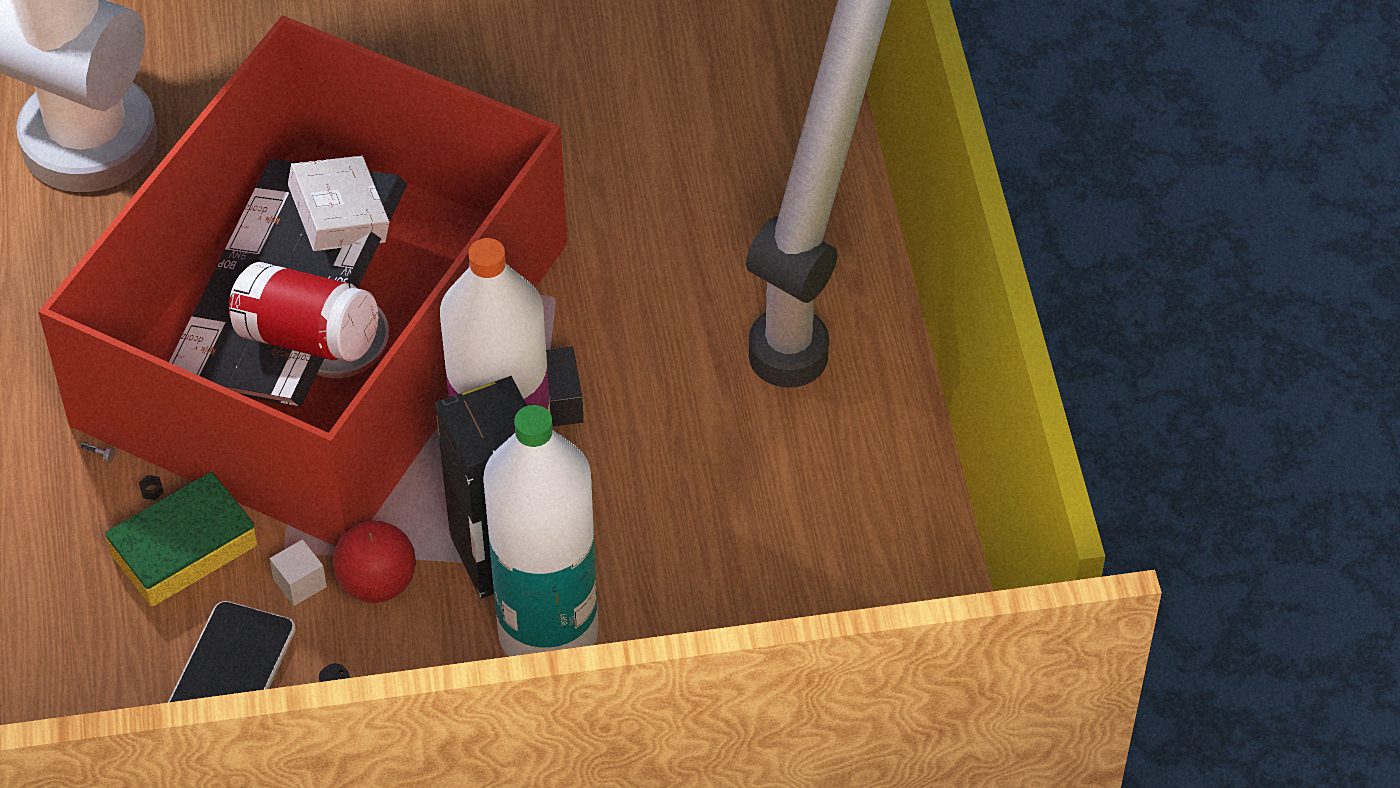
the depth at the block @ <564, 387>, in metres?
2.92 m
the depth at the spot at pixel <1342, 4>, in metres?
4.46 m
How much distance separates the camera from the spot at pixel <173, 229>, in metres?
2.97 m
What depth does the camera see the bolt @ <103, 452> at, in metres?
2.92 m
The sponge @ <181, 538> — depth, in metres?
2.83 m
